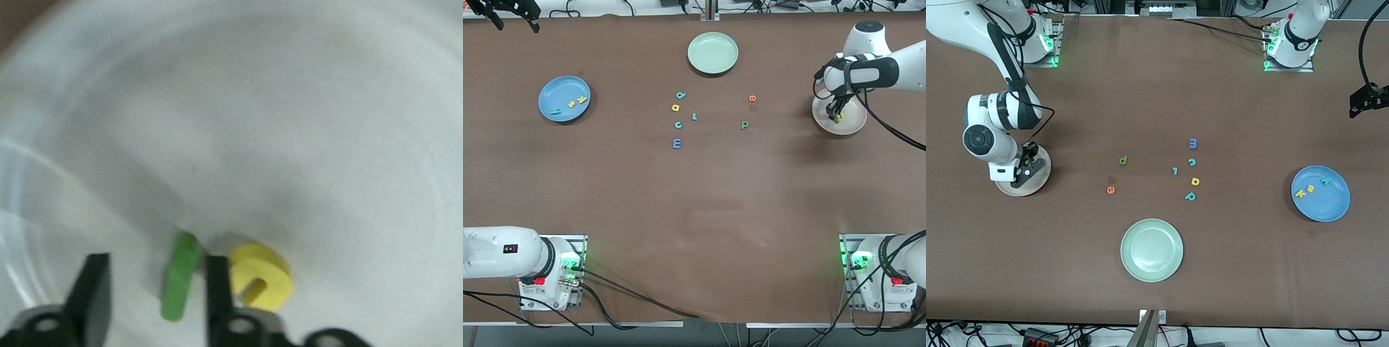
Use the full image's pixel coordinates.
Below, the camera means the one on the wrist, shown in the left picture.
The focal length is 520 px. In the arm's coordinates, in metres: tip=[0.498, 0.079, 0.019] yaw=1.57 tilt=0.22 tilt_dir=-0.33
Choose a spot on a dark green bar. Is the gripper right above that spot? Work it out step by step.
Dark green bar: pixel (182, 275)
Spot straight below the gripper: (164, 261)
Offset right in the picture ≈ 0.006 m
Offset up in the picture ≈ -0.003 m
Picture right, in the arm's axes = (cos(yaw), sin(yaw)) = (cos(1.57), sin(1.57)) = (0.001, 1.000)
Picture up, in the arm's axes = (-sin(yaw), cos(yaw)) = (-1.000, 0.001)
Move = offset right × picture right + offset up × picture up = 0.006 × (0.001, 1.000) + (-0.003) × (-1.000, 0.001) = (0.003, 0.006) m
New position = tip + move = (0.498, 0.079) + (0.003, 0.006) = (0.501, 0.085) m
Distance to move = √(0.003² + 0.006²) = 0.007 m
Lined up (within 0.02 m)? 0.007 < 0.02, so yes
